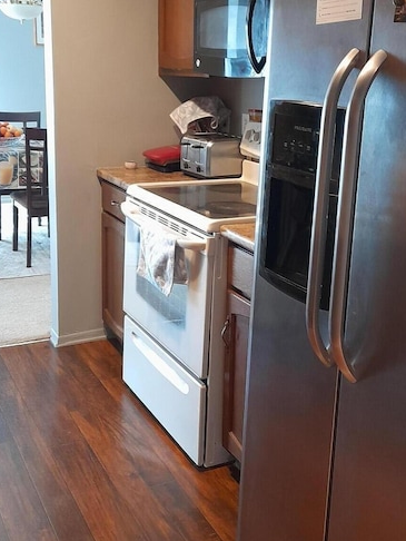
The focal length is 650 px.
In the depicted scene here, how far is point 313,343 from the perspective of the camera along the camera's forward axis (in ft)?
4.46

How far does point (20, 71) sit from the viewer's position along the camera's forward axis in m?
6.50

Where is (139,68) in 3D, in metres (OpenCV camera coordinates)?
(-0.32, -1.02, 3.20)

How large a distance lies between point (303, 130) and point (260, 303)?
0.45m

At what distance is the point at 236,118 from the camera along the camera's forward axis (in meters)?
3.21

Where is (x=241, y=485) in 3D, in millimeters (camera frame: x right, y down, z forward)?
(106, 568, 1814)

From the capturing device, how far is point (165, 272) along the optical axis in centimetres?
232

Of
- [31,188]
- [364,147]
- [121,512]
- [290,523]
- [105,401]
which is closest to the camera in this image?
[364,147]

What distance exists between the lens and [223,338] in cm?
226

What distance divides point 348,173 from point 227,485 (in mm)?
1486

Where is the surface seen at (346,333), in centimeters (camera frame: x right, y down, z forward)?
(29, 12, 132)

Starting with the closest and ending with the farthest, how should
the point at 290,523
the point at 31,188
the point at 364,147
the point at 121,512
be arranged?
the point at 364,147
the point at 290,523
the point at 121,512
the point at 31,188

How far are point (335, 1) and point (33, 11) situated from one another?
4.15 metres

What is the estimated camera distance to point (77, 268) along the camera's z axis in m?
3.33

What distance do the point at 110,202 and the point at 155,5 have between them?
1.02 m

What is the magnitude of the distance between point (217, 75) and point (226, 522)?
5.57 feet

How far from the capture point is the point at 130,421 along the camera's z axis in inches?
107

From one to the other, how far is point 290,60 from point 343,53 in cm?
18

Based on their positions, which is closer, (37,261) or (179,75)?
(179,75)

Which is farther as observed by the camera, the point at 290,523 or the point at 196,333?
the point at 196,333

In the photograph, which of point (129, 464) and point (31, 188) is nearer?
point (129, 464)

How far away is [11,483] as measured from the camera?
234cm

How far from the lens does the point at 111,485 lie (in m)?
2.33
